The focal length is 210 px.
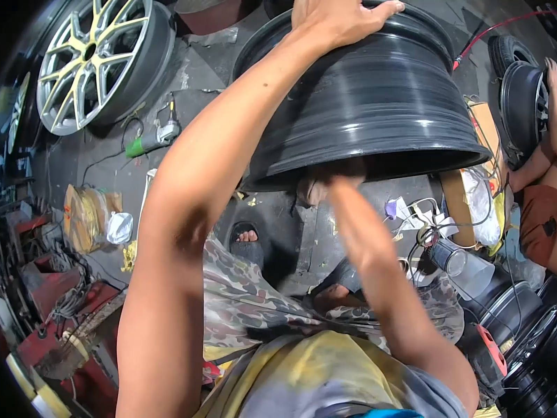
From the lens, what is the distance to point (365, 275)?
0.310 meters

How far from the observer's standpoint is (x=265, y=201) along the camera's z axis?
0.661 metres

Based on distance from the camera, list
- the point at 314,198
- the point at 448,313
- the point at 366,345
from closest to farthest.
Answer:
the point at 366,345, the point at 448,313, the point at 314,198

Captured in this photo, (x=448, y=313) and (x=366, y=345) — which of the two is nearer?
(x=366, y=345)

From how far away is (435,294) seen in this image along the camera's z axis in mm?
383

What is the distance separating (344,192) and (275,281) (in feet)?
1.530

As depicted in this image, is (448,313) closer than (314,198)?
Yes

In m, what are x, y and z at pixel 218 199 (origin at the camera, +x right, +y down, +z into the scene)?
(-0.054, -0.009, 0.184)

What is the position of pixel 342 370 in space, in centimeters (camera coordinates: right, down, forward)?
(6.0, 16.5, 16.4)

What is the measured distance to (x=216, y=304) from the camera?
0.997ft

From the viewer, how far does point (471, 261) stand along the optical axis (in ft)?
1.590

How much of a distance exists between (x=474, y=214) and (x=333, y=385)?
675 mm

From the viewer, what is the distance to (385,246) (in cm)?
30.9

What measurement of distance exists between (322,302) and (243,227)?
13.51 inches

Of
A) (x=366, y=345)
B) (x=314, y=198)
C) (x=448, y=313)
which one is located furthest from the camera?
(x=314, y=198)

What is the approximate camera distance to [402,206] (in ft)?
2.008

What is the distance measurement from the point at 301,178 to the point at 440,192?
502mm

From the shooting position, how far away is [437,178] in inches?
23.15

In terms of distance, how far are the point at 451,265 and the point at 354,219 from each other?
479 mm

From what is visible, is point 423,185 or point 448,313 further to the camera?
point 423,185

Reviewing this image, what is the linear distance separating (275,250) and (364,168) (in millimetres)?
374

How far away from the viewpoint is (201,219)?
177mm

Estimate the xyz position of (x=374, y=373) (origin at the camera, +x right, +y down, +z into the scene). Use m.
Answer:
(0.096, 0.174, 0.158)
